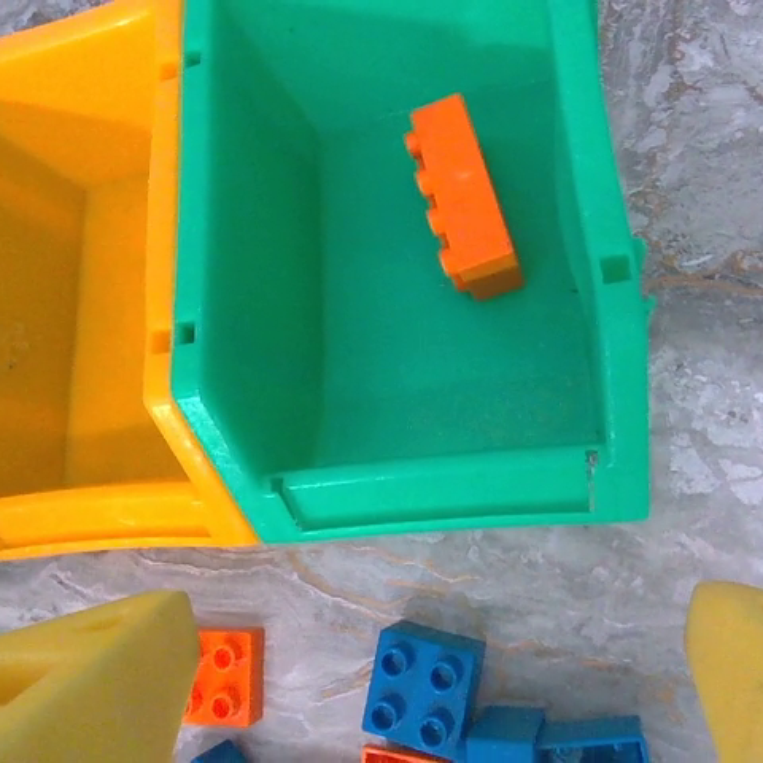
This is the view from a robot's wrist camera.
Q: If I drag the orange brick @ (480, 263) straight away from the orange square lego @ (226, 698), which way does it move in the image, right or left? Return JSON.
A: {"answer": "right"}
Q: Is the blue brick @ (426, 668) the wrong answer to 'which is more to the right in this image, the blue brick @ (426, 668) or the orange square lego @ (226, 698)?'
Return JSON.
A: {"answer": "no"}
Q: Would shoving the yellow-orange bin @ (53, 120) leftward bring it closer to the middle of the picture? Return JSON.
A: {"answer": "no"}
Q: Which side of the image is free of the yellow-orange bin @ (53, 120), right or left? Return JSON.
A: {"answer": "right"}
